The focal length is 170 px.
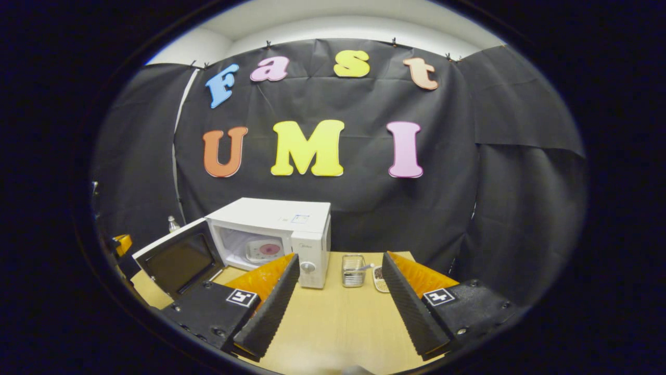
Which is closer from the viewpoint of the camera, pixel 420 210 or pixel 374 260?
pixel 374 260

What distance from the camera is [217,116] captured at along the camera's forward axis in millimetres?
692

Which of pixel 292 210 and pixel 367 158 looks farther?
pixel 367 158

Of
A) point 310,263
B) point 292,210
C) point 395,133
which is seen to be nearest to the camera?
point 310,263

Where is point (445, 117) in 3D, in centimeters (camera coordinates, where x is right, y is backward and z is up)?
(58.0, -65.3, 44.0)

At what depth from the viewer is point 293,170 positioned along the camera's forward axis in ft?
2.559

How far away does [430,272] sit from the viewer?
0.307 feet

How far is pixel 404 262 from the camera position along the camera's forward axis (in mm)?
116

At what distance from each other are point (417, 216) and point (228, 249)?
2.883ft

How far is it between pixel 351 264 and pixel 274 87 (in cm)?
100.2

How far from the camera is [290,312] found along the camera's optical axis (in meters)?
0.351

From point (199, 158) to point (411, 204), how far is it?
1248 mm

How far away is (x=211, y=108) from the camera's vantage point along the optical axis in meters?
0.680

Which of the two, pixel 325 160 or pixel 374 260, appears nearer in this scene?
pixel 374 260

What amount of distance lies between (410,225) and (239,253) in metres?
0.807

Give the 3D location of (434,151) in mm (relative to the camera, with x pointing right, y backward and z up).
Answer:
(489, -697, 223)

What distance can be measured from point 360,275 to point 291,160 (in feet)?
2.087

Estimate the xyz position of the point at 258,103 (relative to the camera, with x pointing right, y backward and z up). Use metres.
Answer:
(-0.393, -0.682, 0.514)

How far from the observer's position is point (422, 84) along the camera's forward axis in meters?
0.631

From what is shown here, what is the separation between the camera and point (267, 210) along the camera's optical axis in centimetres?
58.7

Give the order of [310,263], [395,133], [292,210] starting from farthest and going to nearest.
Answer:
[395,133] → [292,210] → [310,263]

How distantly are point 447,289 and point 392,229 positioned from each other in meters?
0.770

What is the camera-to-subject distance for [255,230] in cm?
44.7
